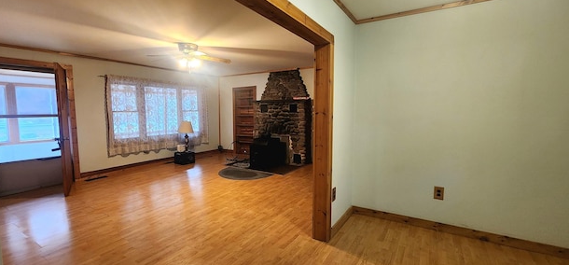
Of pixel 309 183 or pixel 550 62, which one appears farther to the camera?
pixel 309 183

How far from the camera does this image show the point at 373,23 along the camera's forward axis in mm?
2686

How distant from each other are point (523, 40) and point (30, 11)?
4528mm

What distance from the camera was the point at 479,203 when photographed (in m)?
2.38

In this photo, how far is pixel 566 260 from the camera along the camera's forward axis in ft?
6.84

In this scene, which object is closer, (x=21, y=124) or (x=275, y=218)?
(x=275, y=218)

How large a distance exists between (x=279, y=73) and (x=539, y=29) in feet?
15.1

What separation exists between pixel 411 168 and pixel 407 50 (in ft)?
3.95

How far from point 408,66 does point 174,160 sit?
16.7 ft

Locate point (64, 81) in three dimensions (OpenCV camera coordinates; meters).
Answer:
(-3.23, -0.75, 3.73)

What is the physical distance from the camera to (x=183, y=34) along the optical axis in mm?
3156

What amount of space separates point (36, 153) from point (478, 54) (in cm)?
663

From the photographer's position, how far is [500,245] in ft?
7.53

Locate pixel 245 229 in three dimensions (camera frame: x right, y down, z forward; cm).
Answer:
(-40, 100, 264)

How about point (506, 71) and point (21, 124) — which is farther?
point (21, 124)

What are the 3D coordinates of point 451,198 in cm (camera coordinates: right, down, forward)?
(163, 65, 248)

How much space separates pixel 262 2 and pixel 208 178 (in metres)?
3.60

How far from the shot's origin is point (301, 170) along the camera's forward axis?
5.15m

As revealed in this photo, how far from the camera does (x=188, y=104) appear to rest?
632 centimetres

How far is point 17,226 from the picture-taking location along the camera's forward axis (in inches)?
108

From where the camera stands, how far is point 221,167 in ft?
17.5
